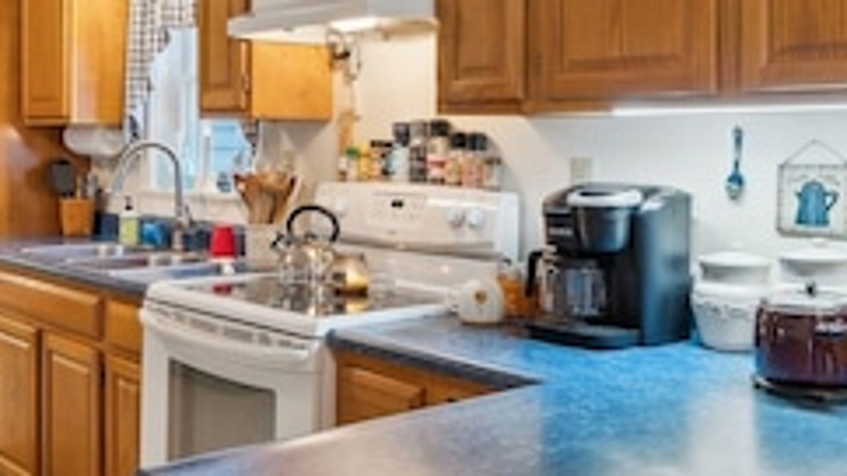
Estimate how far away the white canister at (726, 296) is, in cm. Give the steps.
Edge pixels: (731, 251), (731, 353)
Real size ≈ 20.2 cm
Apparent size = 353 - 251 = 102 px
Focal length ≈ 1050 px
Distance = focal length × real size / apparent size = 1050 × 20.2 / 102 = 207.9 cm
